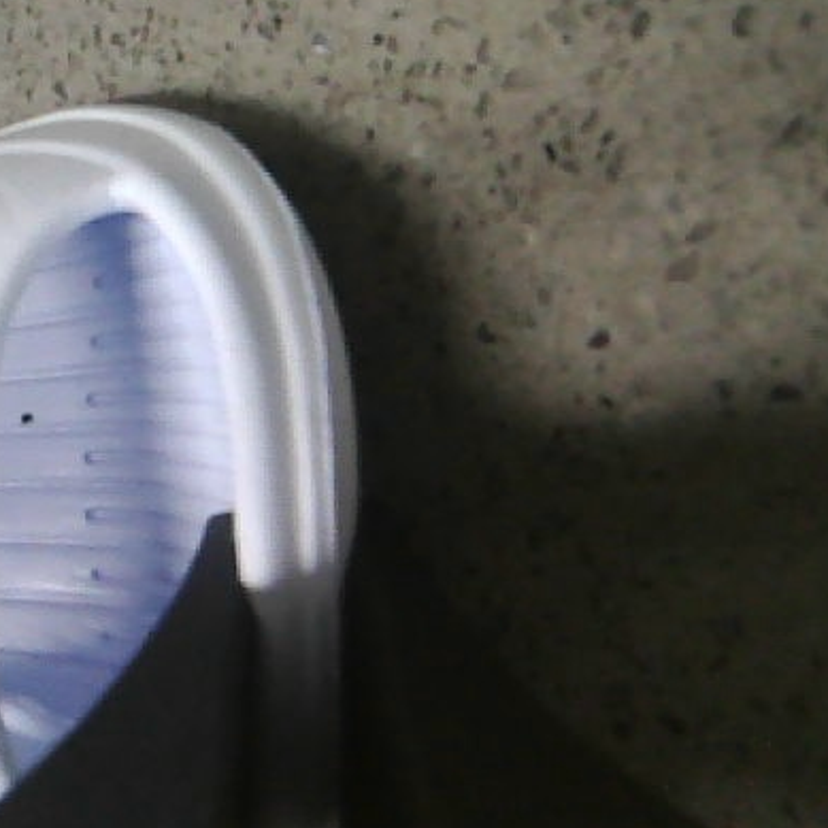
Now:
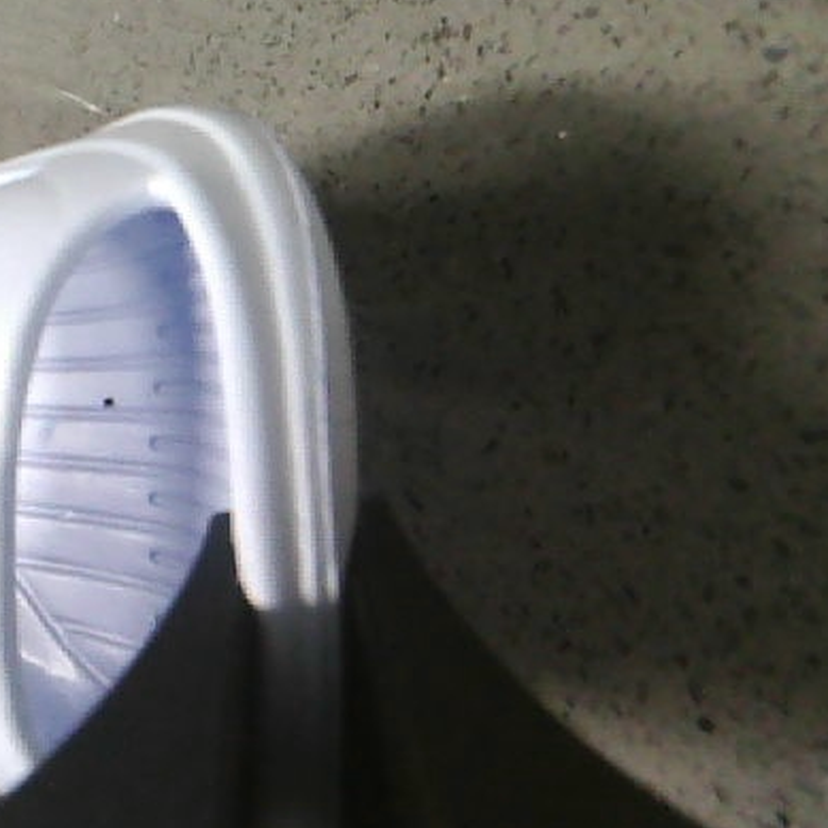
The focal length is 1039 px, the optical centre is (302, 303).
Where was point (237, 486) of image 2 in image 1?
moved
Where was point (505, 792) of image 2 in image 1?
on the gripper
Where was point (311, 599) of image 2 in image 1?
moved
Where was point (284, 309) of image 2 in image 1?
moved
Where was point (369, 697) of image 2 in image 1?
on the gripper
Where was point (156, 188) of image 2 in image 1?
moved
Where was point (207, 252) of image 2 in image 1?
moved
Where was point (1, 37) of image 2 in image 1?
out of view
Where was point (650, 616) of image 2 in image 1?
out of view
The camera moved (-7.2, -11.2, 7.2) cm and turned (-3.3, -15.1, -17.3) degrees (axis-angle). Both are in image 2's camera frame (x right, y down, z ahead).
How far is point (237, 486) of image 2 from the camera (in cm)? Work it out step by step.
Same point in image 1: it moved, so can't triangulate
Depth ≈ 9.6 cm
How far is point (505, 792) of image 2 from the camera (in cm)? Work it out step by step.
Same point in image 1: it moves with the camera, so can't triangulate
Depth ≈ 6.4 cm
